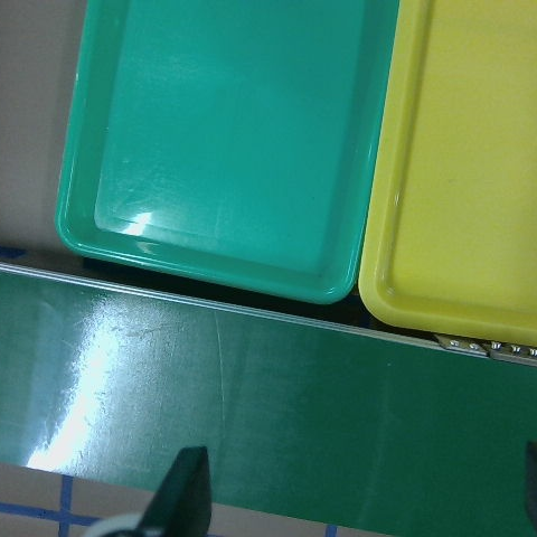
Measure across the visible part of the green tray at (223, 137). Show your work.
True size: about 24.6 cm
Edge pixels: (71, 108), (375, 154)
Size in the image = sqrt((375 - 71)^2 + (154 - 108)^2) = 307 px
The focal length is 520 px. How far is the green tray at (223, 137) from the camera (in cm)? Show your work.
Distance = focal length * true size / size in the image = 520 * 24.6 / 307 = 41.7 cm
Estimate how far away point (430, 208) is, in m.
0.437
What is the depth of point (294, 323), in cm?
38.3
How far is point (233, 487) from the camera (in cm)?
39.5
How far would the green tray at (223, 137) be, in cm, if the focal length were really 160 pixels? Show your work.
Distance = focal length * true size / size in the image = 160 * 24.6 / 307 = 12.8 cm
